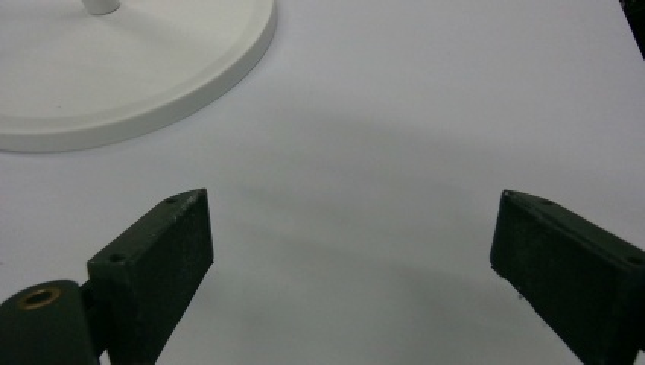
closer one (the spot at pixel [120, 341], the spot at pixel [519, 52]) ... the spot at pixel [120, 341]
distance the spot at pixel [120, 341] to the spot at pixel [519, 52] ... 22.6 centimeters
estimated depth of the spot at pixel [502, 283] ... 11.7 centimeters
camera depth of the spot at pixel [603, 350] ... 6.1 centimeters
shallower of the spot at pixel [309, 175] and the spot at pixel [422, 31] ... the spot at pixel [309, 175]
